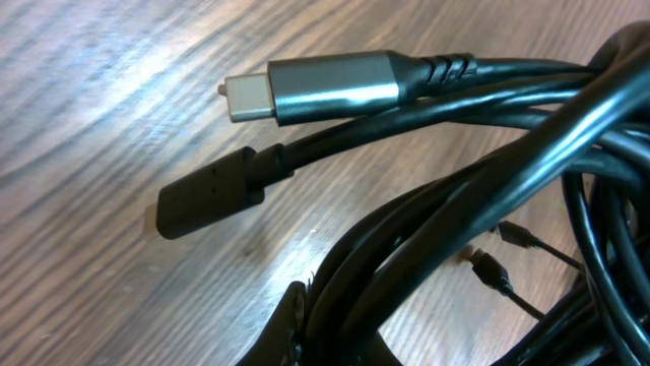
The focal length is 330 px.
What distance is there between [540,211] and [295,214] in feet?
0.743

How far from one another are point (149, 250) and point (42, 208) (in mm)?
43

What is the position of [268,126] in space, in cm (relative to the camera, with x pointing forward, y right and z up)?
(16.9, -2.9, 2.9)

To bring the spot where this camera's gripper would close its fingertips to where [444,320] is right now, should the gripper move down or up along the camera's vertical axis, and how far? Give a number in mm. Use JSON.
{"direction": "down", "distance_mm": 64}

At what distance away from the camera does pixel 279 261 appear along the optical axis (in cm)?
17.5

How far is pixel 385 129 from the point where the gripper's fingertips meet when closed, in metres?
0.053

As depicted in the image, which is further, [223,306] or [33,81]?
[223,306]

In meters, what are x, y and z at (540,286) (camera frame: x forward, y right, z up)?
(0.291, 0.191, -0.091)

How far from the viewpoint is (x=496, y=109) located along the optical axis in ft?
0.232

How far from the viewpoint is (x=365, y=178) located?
198mm

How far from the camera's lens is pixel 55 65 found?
128mm

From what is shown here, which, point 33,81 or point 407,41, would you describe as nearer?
point 33,81

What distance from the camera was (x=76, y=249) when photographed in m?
0.134

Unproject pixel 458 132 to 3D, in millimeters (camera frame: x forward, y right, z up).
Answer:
(232, 93, 36)

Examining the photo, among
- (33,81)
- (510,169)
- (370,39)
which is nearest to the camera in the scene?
(510,169)

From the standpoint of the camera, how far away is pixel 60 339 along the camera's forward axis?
0.436 feet

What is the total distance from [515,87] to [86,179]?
0.506ft

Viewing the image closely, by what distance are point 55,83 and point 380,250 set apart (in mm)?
141

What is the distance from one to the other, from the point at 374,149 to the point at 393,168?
0.061 ft

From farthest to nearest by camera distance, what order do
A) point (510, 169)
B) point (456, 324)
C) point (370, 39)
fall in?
point (456, 324), point (370, 39), point (510, 169)

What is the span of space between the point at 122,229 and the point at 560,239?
34.1 centimetres

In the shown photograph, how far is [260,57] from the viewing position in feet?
0.544

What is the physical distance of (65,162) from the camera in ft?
0.430

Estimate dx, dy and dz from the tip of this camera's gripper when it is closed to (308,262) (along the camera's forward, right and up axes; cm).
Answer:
(8.7, -0.9, -1.0)

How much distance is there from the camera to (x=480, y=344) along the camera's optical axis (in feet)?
0.837

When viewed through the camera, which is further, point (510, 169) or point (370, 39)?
point (370, 39)

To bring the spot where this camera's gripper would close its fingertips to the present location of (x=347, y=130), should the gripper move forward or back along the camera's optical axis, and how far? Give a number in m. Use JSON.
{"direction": "back", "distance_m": 0.021}
